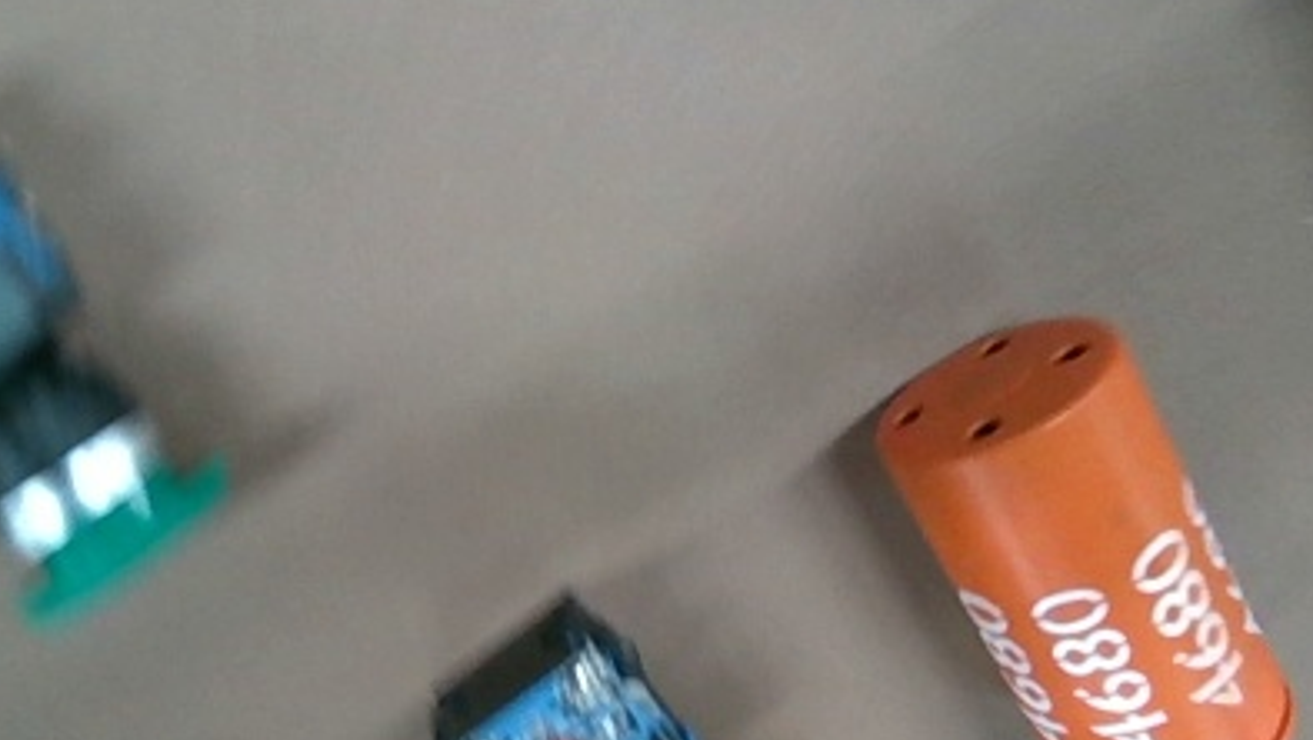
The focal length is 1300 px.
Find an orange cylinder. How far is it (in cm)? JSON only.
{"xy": [1034, 465], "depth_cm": 20.6}
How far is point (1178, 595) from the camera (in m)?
0.213
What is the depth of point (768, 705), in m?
0.253
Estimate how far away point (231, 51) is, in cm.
21.2
